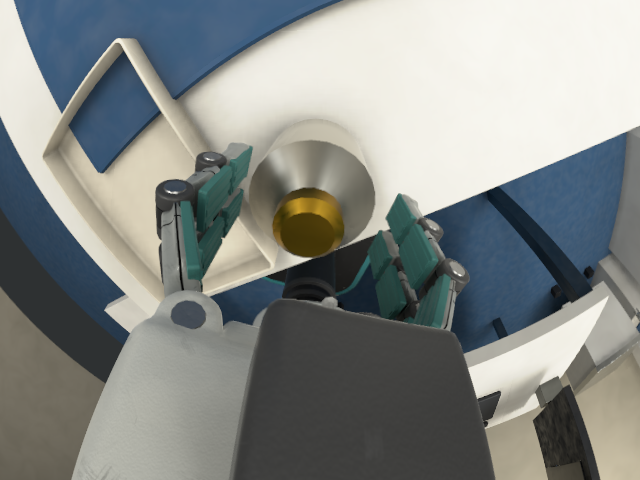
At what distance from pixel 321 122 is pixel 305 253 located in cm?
11.6

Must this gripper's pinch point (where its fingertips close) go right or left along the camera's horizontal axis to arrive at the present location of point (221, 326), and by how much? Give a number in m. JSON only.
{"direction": "left", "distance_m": 0.018}

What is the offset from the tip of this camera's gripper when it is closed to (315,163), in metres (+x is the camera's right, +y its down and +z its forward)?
(0.000, -0.031, 0.005)

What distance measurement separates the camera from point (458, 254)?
4.066 ft

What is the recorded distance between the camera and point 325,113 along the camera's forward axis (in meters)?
0.216

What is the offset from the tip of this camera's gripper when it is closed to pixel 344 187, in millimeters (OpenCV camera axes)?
(18, -17, 9)

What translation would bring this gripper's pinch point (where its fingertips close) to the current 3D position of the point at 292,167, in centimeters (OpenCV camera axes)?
(-1.4, -2.9, 0.6)

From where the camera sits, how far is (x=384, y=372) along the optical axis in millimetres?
29

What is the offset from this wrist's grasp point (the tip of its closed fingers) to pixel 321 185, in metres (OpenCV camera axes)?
(0.004, -0.017, 0.004)

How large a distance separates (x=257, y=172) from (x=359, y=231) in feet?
0.269

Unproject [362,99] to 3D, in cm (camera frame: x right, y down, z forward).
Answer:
(3.7, -12.1, 20.7)

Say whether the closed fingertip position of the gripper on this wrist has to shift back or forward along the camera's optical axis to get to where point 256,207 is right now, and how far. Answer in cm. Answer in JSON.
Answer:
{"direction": "forward", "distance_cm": 2.8}

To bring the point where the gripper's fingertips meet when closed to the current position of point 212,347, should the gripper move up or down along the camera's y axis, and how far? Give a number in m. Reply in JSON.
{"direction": "down", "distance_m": 0.035}

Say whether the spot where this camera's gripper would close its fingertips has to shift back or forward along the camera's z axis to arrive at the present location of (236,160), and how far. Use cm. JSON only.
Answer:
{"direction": "back", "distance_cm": 3.1}

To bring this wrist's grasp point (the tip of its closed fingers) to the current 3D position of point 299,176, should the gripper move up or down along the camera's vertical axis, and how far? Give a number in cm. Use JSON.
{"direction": "up", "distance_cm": 2.3}

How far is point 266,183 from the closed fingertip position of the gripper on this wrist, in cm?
4.0

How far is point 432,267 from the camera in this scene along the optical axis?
0.350ft

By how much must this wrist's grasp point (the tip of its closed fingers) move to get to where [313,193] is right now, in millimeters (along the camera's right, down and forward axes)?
(-1, -11, -3)

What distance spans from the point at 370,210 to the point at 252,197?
8.1cm

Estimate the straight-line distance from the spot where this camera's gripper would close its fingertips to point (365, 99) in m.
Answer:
0.129
